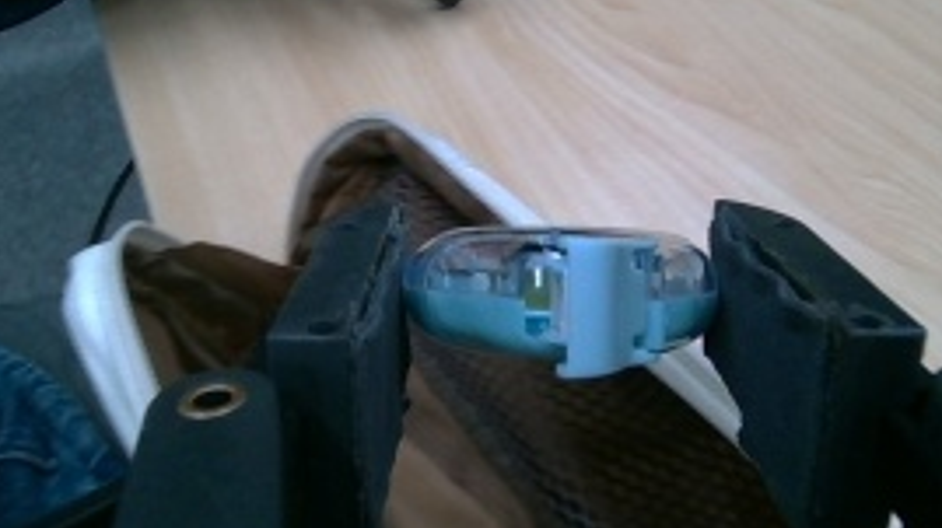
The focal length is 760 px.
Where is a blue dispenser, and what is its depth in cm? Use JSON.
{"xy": [558, 295], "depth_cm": 8.1}
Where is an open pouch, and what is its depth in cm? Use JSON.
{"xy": [187, 295], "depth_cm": 20.2}
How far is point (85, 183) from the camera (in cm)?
118.9
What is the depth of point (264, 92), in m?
0.36
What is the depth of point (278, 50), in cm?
38.5
